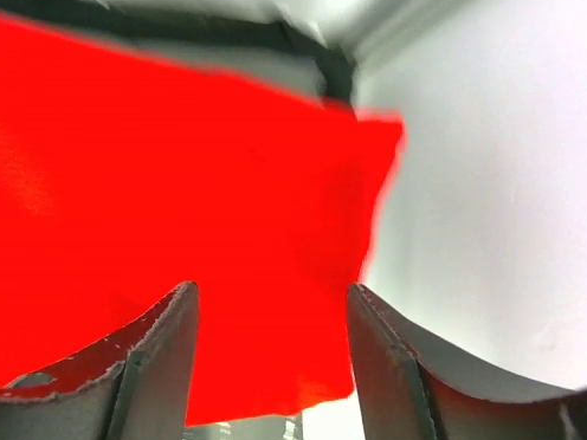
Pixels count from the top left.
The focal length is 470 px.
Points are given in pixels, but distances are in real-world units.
What distance separates pixel (124, 370) from pixel (176, 345)?
About 32 mm, straight-line.

What distance separates pixel (572, 153) from pixel (178, 239)?
About 178 mm, straight-line.

What distance separates pixel (408, 24) from pixel (135, 341)?
About 254 mm, straight-line.

Order pixel (176, 345) and pixel (375, 7) by distance to the camera: which is closest?
That's pixel (176, 345).

How much further from the lens than pixel (178, 239) is pixel (408, 24)?
Close to 46 mm.

Guess how far pixel (124, 370) is from the lens.
I'd estimate 80 mm.

In this picture, how far from the camera is pixel (572, 153)?
Roughly 185 mm.

